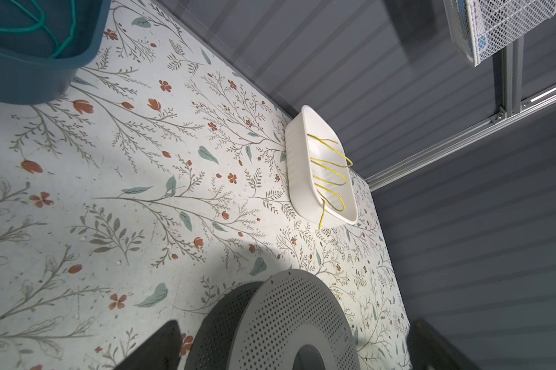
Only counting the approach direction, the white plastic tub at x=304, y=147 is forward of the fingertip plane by 35.9 centimetres.
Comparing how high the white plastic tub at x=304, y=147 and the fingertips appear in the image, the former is higher.
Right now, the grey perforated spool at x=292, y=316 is 15.7 centimetres from the gripper tips.
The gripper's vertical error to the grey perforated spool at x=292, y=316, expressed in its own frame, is 11.9 centimetres down.
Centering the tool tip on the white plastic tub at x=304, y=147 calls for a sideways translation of 2.4 centimetres to the right.
